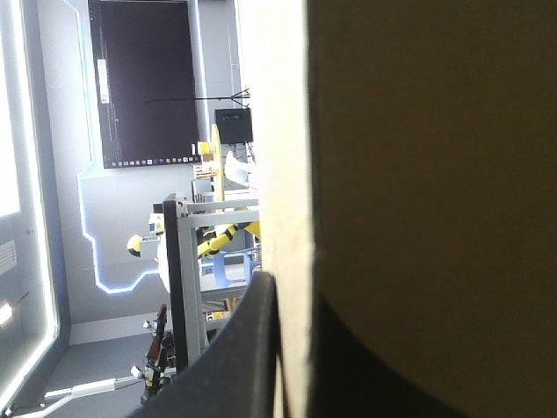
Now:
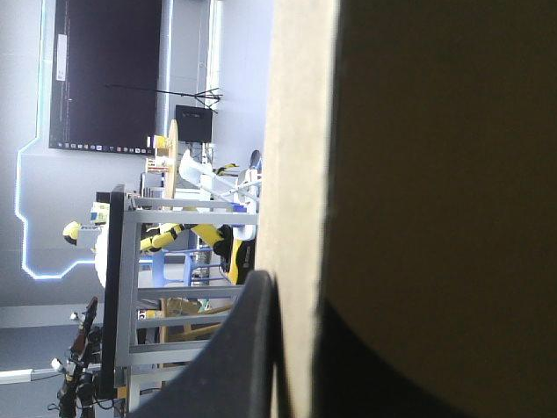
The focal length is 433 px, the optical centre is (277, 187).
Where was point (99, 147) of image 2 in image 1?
[150, 162]
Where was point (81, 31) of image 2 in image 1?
[117, 53]
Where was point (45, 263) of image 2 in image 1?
[116, 277]
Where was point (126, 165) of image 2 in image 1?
[176, 175]
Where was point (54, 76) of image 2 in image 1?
[99, 100]
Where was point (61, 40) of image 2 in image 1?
[100, 65]
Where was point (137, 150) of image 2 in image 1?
[185, 159]
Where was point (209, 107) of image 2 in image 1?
[247, 107]
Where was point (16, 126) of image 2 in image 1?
[72, 153]
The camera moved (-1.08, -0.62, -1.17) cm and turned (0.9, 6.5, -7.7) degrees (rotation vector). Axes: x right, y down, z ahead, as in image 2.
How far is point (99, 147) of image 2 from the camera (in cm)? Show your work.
In image 1: (150, 162)
Lens distortion: small
Without the rotation = (150, 162) rotated by (-0.9, -6.5, 7.7) degrees = (99, 147)
Disparity in x = 99 - 99 = 0 px, too small to triangulate
Depth ≈ 425.1 cm
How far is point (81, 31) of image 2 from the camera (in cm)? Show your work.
In image 1: (117, 53)
Lens distortion: small
Without the rotation = (117, 53) rotated by (-0.9, -6.5, 7.7) degrees = (80, 30)
Disparity in x = 80 - 81 = -1 px, too small to triangulate
Depth ≈ 411.2 cm
